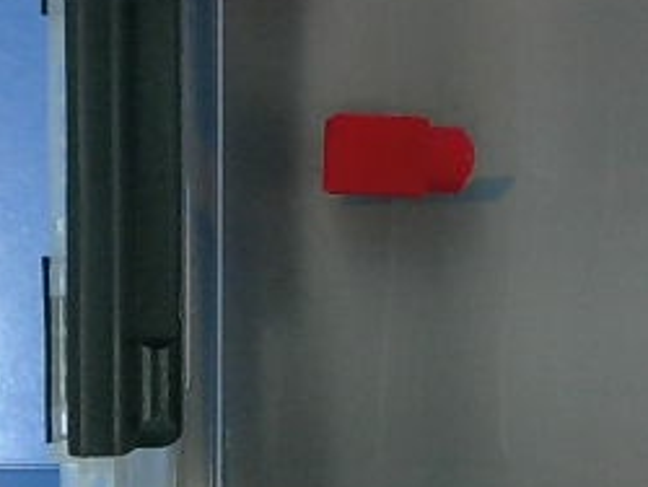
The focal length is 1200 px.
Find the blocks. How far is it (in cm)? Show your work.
Location: (397, 154)
Opposite edges: (397, 198), (401, 115)
Size in pixels = √((401 - 397)² + (198 - 115)²) = 83 px
Physical size ≈ 3.2 cm
Distance from the camera = focal length · physical size / size in pixels = 1200 · 3.2 / 83 = 46.3 cm
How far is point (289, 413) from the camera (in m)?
0.507
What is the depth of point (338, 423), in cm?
50.8
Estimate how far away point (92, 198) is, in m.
0.326
